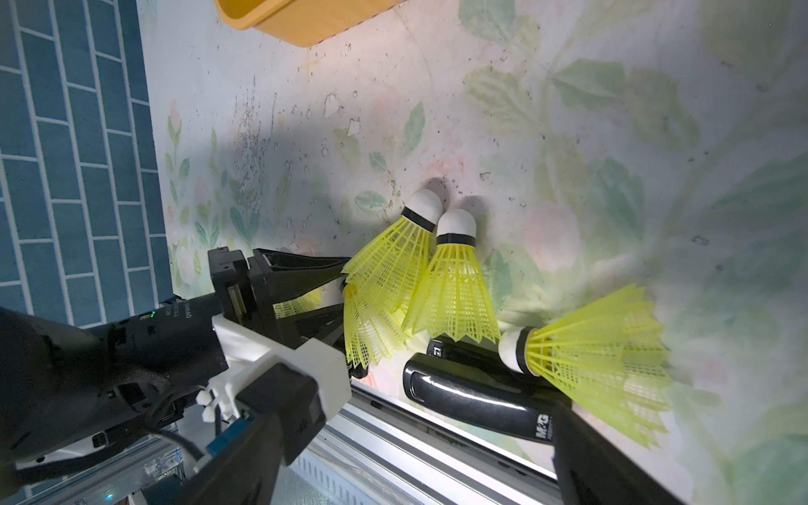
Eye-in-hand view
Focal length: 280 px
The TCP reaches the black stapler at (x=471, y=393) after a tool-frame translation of 4 centimetres to the right, 6 centimetres down and 6 centimetres forward.
